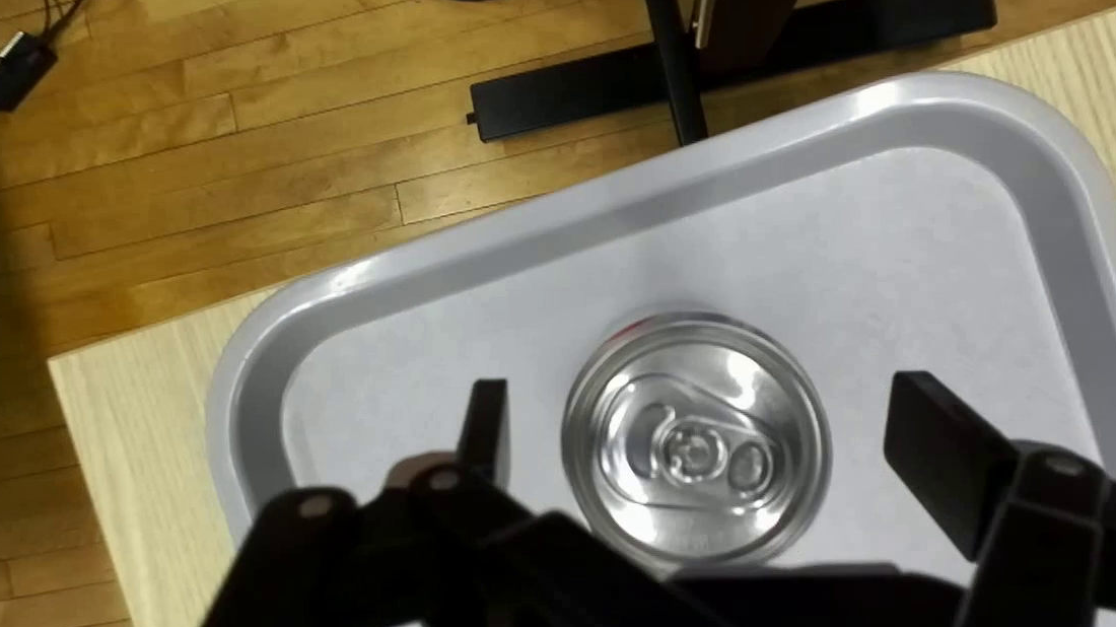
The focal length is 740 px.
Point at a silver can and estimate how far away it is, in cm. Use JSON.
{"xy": [696, 431], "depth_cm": 15.0}
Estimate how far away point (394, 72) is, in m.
1.001
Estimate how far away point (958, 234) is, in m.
0.243
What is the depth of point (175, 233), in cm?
104.3
